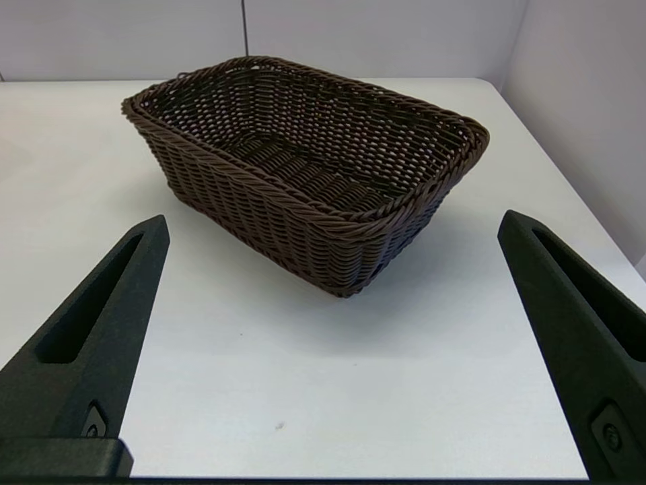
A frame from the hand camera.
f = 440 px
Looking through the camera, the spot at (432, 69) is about 30.1 in away.
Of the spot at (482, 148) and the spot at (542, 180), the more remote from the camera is the spot at (542, 180).
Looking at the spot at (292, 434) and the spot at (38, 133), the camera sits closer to the spot at (292, 434).
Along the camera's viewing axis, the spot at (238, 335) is 14.3 in out.
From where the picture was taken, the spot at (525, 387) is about 13.3 in away.
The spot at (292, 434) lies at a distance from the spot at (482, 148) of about 11.2 in.
